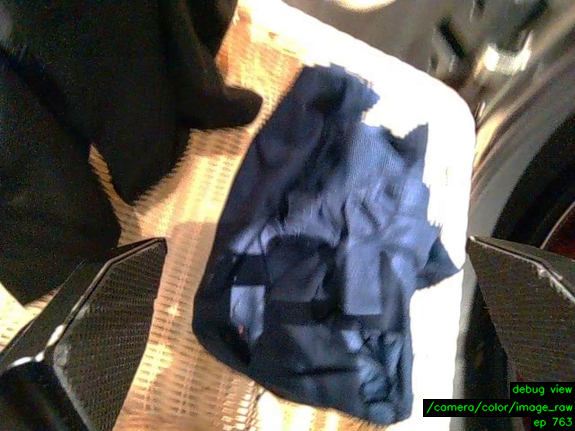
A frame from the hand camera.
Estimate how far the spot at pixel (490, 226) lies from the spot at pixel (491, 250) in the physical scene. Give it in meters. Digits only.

0.146

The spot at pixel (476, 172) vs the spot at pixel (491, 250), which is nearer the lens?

spot at pixel (491, 250)

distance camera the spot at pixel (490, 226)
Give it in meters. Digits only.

0.216

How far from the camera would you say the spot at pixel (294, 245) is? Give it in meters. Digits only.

0.214

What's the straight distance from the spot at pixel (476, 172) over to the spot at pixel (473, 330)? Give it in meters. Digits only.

0.101

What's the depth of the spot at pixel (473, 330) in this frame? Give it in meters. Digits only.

0.225

